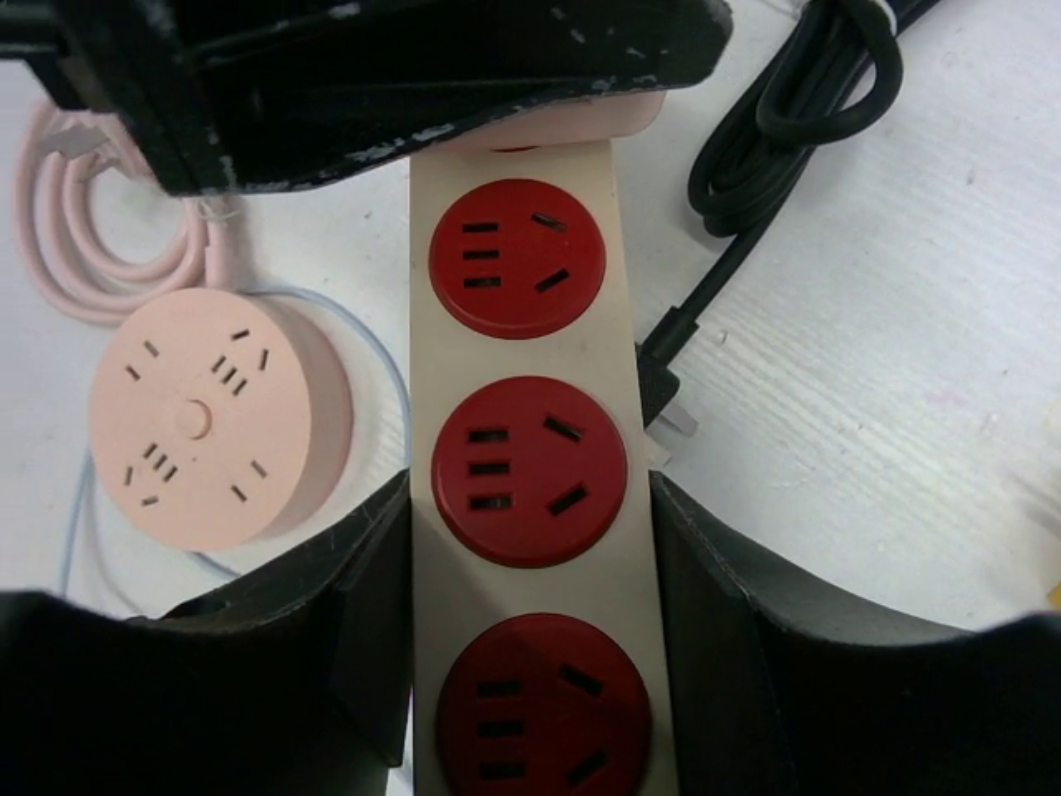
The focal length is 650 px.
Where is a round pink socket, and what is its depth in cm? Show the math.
Location: (216, 415)
Edge pixels: (92, 392), (346, 454)
Apparent span = √((346 - 92)² + (454 - 392)²) = 261 px
True span ≈ 10.4 cm
Distance from the camera = focal length · true span / apparent span = 650 · 10.4 / 261 = 25.9 cm
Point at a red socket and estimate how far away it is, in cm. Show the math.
Location: (529, 471)
Edge pixels: (431, 472), (625, 472)
Apparent span = 625 - 431 = 194 px
True span ≈ 3.5 cm
Distance from the camera = focal length · true span / apparent span = 650 · 3.5 / 194 = 11.7 cm
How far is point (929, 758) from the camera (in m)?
0.05
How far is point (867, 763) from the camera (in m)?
0.05
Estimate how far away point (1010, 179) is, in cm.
20.8
